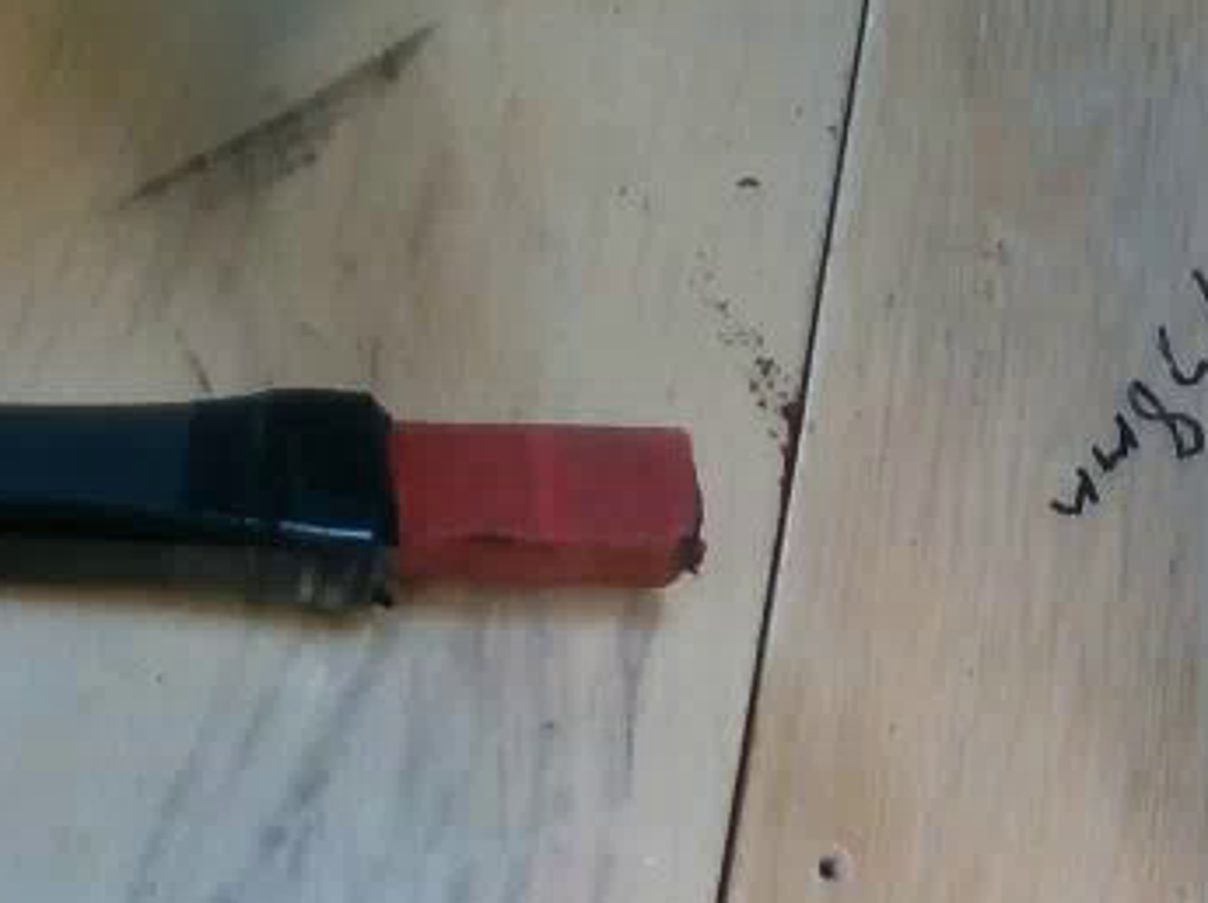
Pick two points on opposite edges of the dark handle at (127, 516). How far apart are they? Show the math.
Physical size ≈ 2.5 cm
Edges: (127, 407), (127, 582)
Size in the image = 582 - 407 = 175 px
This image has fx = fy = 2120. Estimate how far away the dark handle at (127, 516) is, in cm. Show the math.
Distance = focal length * physical size / size in the image = 2120 * 2.5 / 175 = 30.3 cm
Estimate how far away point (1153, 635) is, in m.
0.373
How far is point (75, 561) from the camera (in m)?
0.307
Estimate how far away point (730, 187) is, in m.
0.382
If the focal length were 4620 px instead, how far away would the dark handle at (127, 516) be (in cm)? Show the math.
Distance = focal length * physical size / size in the image = 4620 * 2.5 / 175 = 66.0 cm
